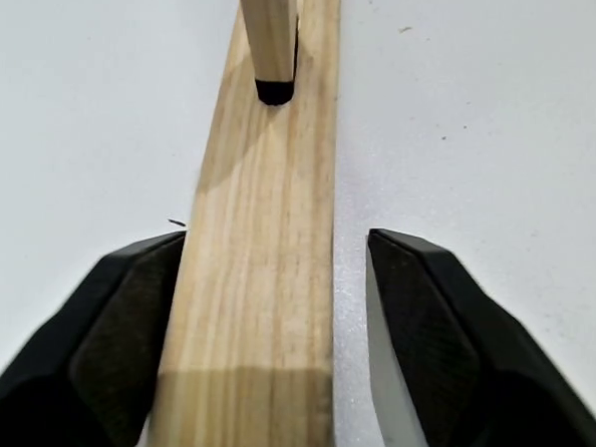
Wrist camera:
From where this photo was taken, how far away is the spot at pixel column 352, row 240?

It's about 4.0 inches away.

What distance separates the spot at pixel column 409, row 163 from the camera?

Roughly 4.4 inches from the viewpoint.

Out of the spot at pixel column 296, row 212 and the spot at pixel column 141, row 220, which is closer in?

The spot at pixel column 296, row 212 is in front.

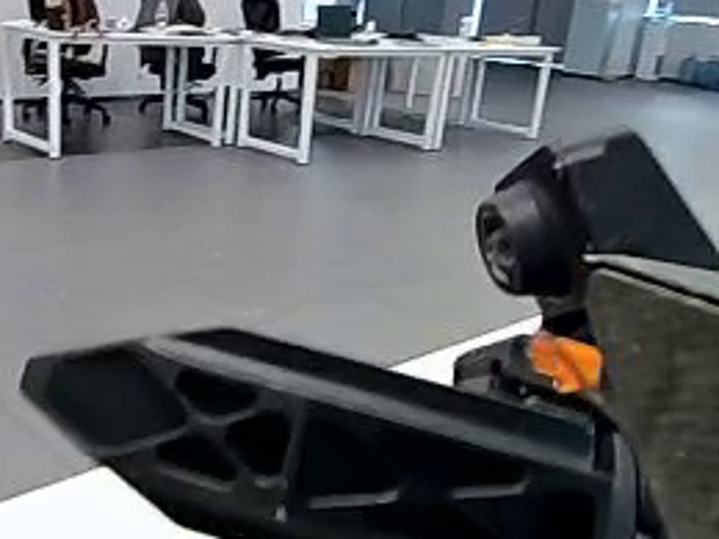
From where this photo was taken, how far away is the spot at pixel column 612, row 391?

It's about 3.7 inches away.

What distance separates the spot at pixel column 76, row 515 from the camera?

Roughly 19.4 inches from the viewpoint.

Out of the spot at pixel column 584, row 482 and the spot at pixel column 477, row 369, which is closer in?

The spot at pixel column 584, row 482 is in front.

